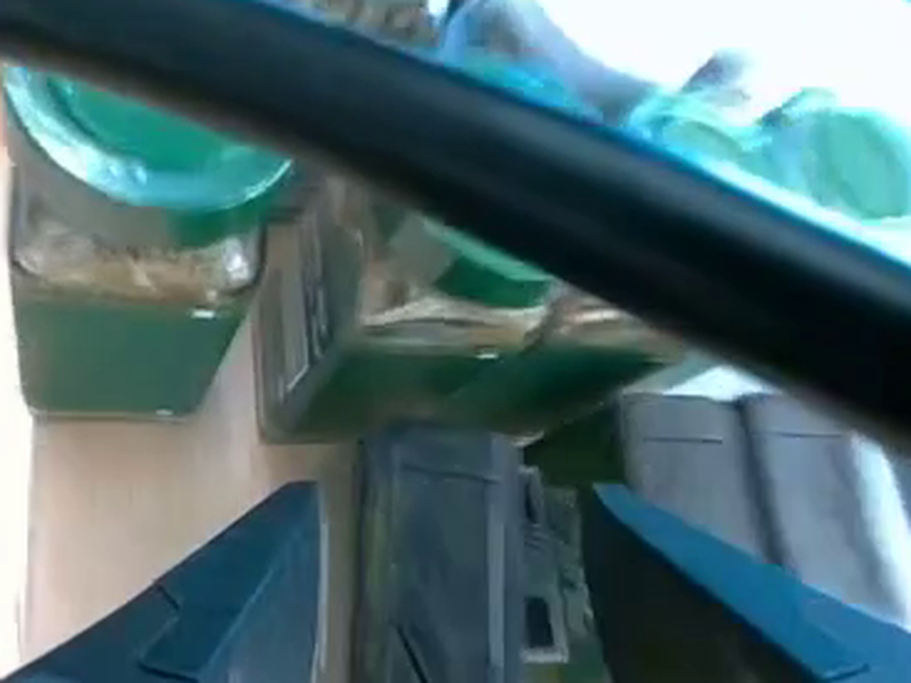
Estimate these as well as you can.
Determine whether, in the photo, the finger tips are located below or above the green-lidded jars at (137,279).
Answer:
below
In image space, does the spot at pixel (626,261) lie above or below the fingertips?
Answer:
above
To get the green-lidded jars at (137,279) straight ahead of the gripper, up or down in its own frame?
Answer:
up
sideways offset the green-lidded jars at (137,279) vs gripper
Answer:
left: 50 mm
